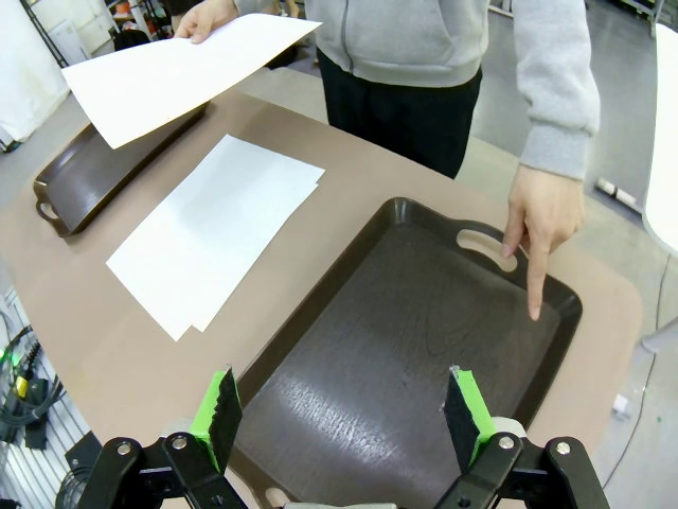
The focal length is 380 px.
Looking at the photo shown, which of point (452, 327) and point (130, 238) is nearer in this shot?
point (452, 327)

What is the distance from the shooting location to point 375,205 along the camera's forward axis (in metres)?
0.528

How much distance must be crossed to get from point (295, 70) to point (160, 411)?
2.307 m

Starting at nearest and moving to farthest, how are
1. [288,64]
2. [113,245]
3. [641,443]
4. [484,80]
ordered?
[113,245] < [641,443] < [484,80] < [288,64]

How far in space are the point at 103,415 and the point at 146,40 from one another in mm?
2971

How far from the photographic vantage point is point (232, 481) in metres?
0.367

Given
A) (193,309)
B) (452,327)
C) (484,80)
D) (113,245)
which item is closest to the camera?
(452,327)

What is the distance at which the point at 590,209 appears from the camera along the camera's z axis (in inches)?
59.62

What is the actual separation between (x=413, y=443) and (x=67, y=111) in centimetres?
369.3

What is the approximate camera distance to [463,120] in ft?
2.307

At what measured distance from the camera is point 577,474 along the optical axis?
72 millimetres

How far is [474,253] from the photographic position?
1.543 ft

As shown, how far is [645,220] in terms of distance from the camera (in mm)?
496

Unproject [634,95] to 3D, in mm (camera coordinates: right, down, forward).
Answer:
(2042, -1179, 1925)

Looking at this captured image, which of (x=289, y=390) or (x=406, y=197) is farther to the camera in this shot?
(x=406, y=197)

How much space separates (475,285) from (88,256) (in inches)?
23.72

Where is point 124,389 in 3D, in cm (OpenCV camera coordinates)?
(-29.0, 16.7, 43.2)

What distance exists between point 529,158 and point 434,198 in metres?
0.188

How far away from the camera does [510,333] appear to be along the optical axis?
41.5 cm

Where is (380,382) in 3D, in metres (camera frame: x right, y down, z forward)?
(0.042, 0.129, 0.405)

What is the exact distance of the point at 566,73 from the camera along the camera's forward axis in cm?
30.1

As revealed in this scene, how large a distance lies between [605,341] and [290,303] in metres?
0.407

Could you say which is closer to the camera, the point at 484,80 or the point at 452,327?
the point at 452,327
